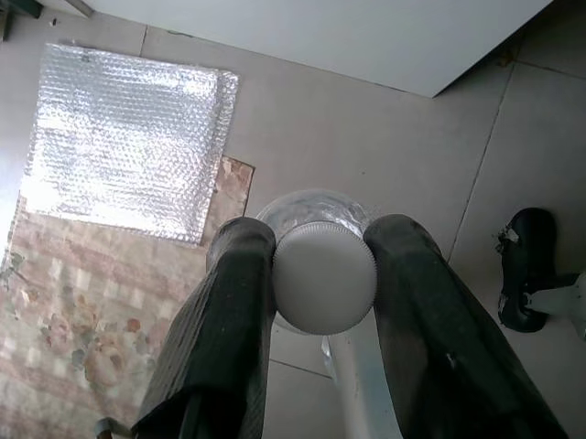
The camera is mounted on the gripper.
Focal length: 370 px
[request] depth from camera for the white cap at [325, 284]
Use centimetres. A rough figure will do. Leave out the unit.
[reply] 9
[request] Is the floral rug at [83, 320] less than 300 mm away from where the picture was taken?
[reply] No.
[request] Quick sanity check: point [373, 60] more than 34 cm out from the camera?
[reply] Yes.
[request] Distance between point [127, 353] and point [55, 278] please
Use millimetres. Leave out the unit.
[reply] 189
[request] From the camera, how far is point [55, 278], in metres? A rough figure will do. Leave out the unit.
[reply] 0.67
